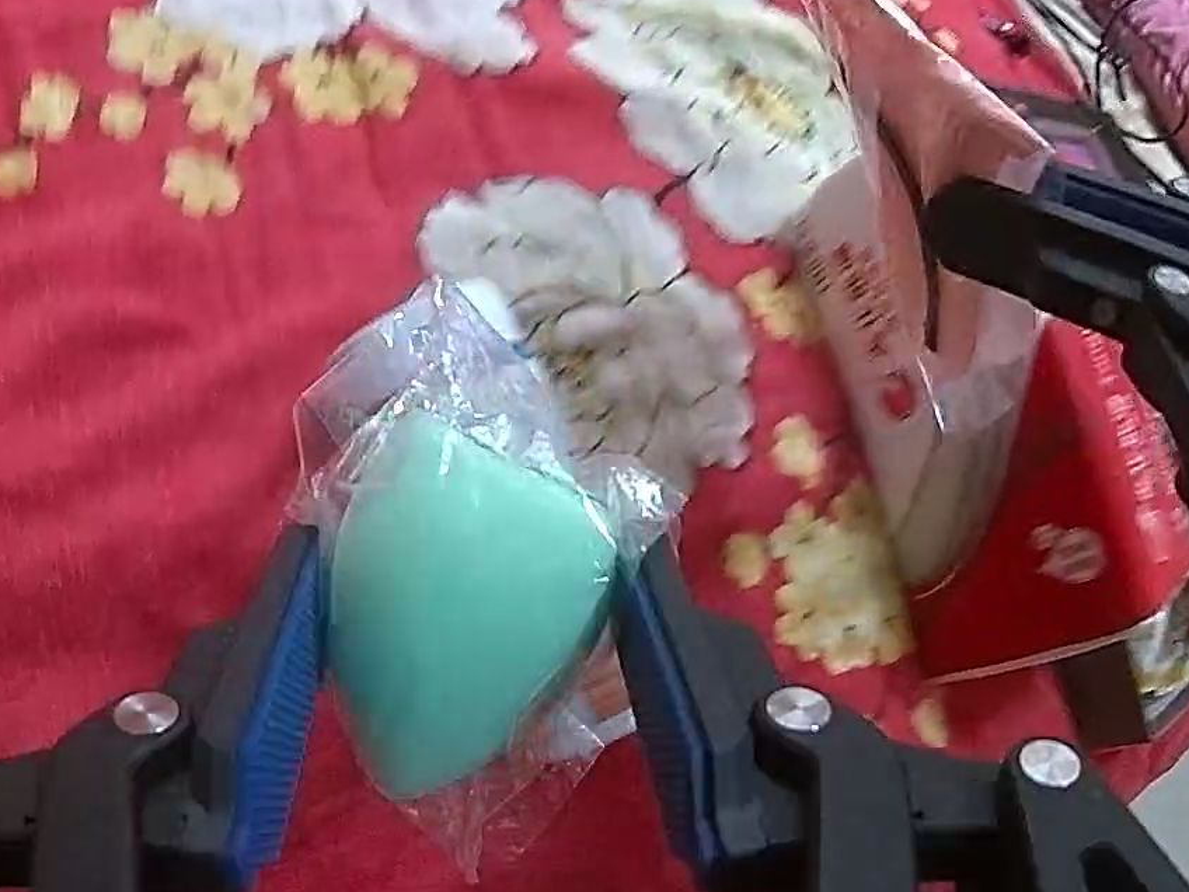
Width-wise, the green sponge comes in at 0.03m.
Comparing the red floral blanket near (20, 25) with the green sponge, the object at greater depth is the red floral blanket.
As the crow flies, the red floral blanket near (20, 25) to the green sponge near (471, 570) is 0.23m.
